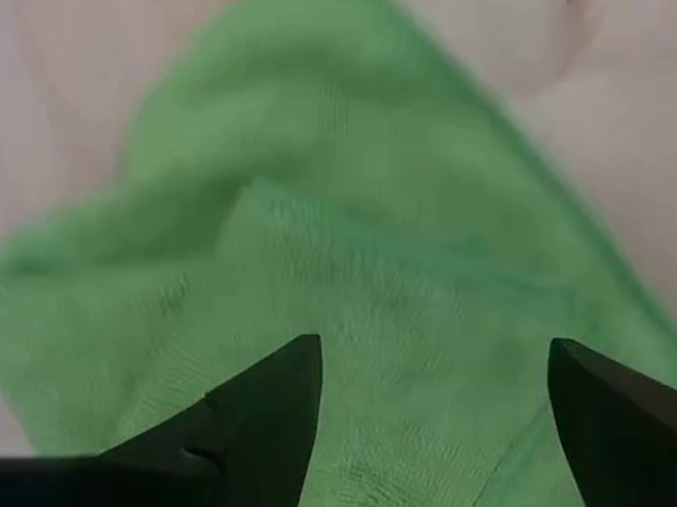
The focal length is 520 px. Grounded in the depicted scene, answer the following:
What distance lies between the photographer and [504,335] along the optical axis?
0.131m

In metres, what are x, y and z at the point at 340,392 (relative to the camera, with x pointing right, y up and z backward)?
(0.001, -0.038, -0.139)

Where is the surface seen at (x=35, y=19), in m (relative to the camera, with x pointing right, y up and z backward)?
(-0.085, 0.066, -0.156)

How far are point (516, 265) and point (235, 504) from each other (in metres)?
0.097

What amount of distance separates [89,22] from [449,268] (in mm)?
122

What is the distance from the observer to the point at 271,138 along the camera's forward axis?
13.8 cm

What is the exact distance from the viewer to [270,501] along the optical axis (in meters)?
0.074

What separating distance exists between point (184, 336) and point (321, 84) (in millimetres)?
81

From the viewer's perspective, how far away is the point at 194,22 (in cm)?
14.8

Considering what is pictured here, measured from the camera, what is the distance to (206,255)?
0.153 m

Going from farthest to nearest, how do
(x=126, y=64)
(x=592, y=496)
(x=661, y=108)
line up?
(x=126, y=64), (x=661, y=108), (x=592, y=496)

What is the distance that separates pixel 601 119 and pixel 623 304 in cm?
5.0

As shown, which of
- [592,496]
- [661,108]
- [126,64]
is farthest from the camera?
[126,64]

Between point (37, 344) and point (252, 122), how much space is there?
9.5 centimetres

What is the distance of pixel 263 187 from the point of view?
0.141 meters

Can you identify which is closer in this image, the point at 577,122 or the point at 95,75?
the point at 577,122

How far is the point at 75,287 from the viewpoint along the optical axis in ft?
0.520

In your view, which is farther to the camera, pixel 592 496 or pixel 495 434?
pixel 495 434

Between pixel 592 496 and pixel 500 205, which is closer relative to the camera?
pixel 592 496

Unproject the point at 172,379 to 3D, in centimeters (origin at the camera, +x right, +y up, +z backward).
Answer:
(-4.9, -3.7, -15.6)

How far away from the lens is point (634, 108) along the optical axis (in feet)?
0.426

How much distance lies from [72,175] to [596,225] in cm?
15.5

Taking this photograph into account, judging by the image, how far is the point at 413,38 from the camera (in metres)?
0.135
